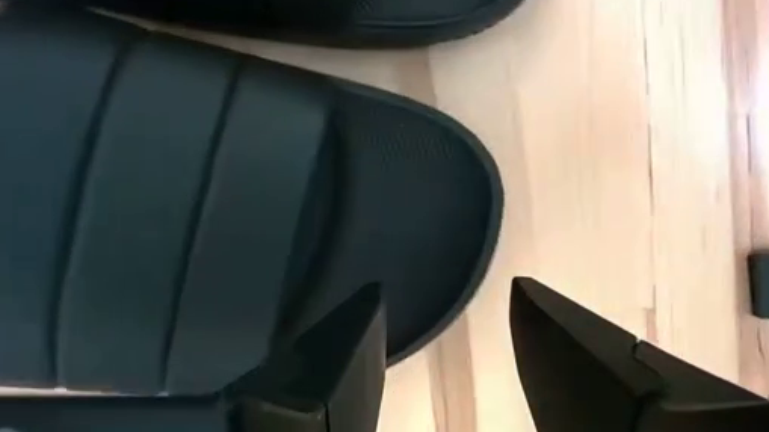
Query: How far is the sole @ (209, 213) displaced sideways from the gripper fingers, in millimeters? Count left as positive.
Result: 67
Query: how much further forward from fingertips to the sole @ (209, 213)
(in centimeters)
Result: 3.4
